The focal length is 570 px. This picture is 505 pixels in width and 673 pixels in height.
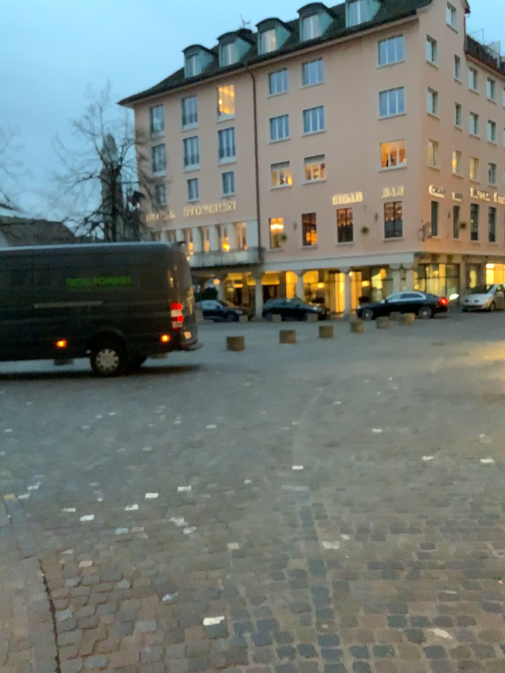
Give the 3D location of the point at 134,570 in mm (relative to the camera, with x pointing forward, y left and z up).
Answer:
(2971, 616, -1268)

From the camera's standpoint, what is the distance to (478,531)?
3.27 metres

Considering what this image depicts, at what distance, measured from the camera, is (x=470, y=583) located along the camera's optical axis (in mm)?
2688

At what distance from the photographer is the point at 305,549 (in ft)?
10.3

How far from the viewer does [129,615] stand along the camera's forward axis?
254cm

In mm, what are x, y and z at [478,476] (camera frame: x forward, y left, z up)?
(4234, -1701, -1099)

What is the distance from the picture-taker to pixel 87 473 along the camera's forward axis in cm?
486

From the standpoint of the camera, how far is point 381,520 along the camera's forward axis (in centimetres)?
349

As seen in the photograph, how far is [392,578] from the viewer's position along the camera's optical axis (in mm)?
2760

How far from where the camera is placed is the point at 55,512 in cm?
395

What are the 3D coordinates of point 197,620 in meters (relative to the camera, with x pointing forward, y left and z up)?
(2.47, 0.24, -1.27)

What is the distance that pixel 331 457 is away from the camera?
193 inches

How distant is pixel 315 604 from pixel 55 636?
114 cm

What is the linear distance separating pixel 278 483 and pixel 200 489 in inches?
23.6
